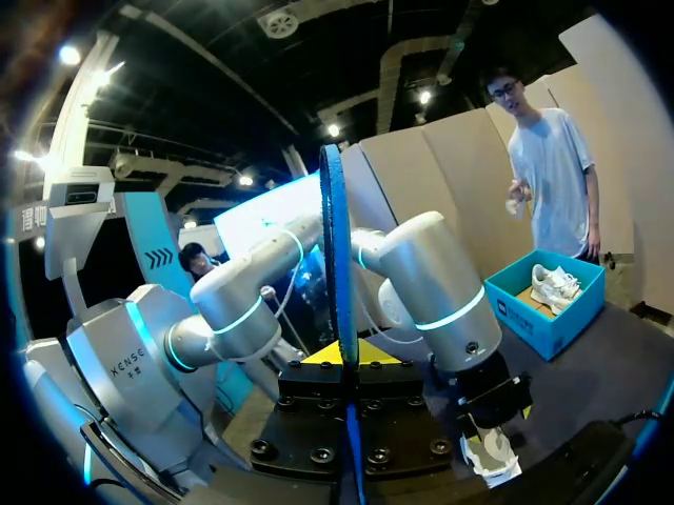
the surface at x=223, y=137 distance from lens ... 3.00 meters
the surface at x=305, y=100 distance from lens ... 3.15 meters
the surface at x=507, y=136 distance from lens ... 1.59 meters
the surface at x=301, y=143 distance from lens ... 4.21 meters
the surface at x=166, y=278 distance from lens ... 1.79 meters
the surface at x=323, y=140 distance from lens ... 4.22 meters
